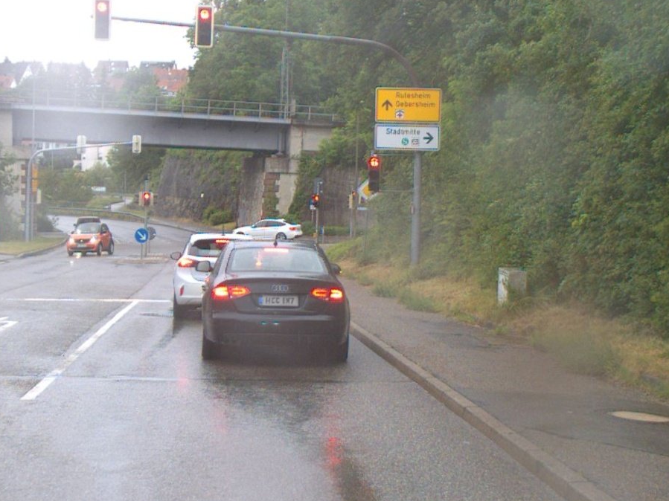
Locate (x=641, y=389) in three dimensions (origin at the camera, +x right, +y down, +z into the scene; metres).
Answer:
(2.88, 1.25, 11.52)

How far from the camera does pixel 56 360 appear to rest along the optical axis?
1298cm

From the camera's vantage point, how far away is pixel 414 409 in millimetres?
9947

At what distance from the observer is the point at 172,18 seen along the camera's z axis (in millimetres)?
28884

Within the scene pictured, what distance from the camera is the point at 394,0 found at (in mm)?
41334

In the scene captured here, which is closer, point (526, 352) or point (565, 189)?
point (526, 352)

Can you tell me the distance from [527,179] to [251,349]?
9.14m

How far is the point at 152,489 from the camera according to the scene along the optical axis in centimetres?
684

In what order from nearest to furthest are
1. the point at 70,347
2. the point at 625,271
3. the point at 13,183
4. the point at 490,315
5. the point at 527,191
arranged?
the point at 70,347 < the point at 625,271 < the point at 490,315 < the point at 527,191 < the point at 13,183

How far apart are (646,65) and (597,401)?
5764 mm

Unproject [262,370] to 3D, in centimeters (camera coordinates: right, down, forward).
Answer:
(-82, 130, 1357)

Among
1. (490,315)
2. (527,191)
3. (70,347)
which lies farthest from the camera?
(527,191)

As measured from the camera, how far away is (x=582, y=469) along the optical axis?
284 inches

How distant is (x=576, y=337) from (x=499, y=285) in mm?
5248

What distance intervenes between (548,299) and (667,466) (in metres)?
12.1

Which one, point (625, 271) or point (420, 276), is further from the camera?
point (420, 276)

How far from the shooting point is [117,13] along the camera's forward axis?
94.2 feet

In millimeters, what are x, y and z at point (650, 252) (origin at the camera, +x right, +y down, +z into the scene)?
(3802, 23, 14780)

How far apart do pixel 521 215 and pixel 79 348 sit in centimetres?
866

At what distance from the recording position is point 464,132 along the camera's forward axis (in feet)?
103

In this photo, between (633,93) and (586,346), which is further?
(633,93)

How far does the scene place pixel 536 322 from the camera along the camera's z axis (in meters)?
18.2

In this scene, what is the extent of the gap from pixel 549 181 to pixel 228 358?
25.3ft
